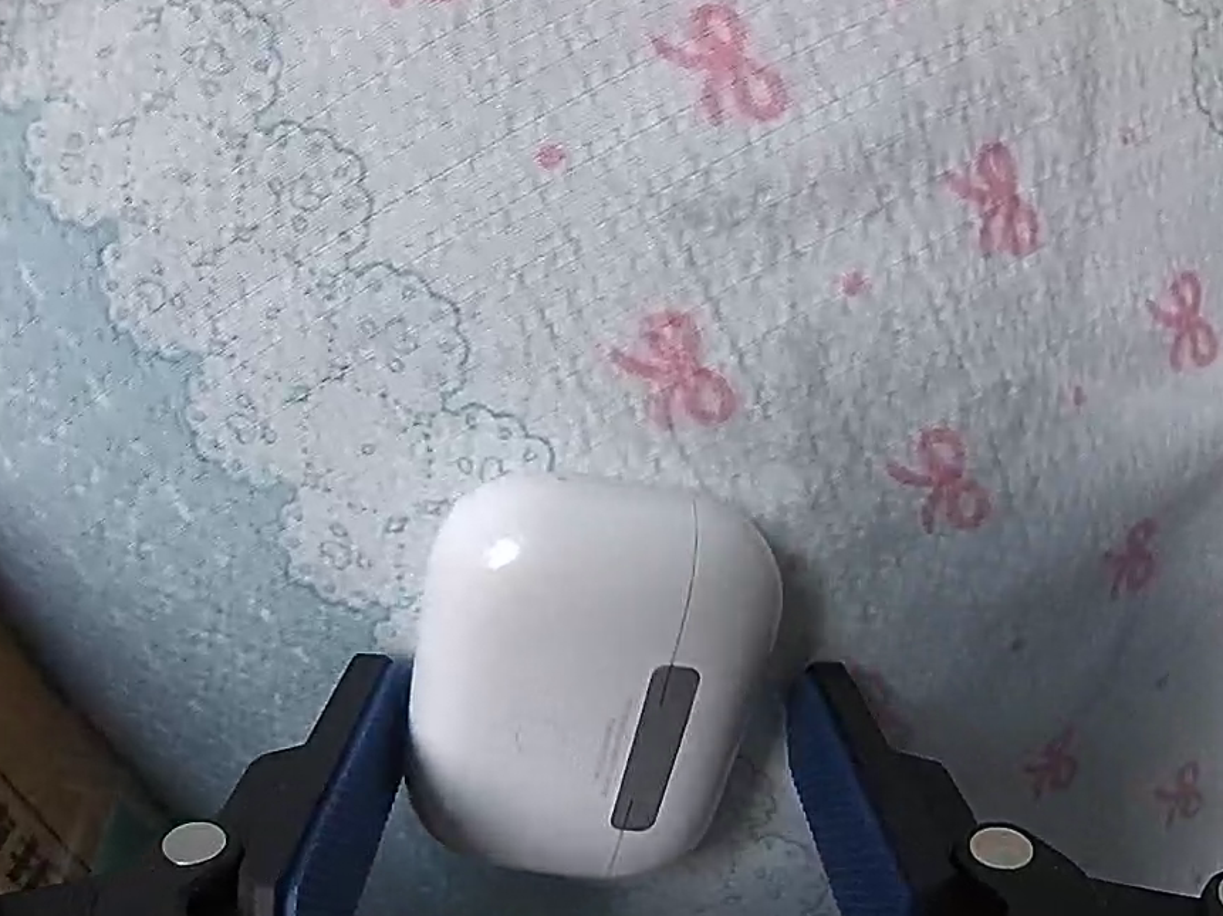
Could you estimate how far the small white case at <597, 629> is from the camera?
95 mm
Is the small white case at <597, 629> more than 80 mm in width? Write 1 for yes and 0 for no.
0
